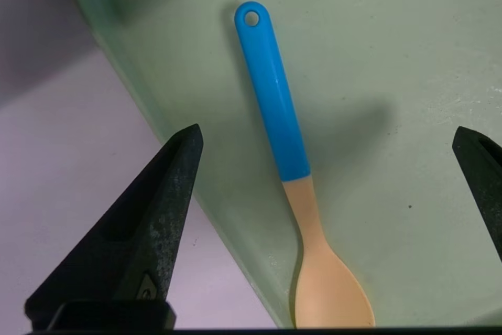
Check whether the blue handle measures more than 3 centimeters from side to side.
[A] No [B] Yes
[A]
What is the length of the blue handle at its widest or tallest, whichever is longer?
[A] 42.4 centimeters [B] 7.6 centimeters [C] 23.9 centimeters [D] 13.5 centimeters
[B]
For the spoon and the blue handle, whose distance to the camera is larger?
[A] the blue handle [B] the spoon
[B]
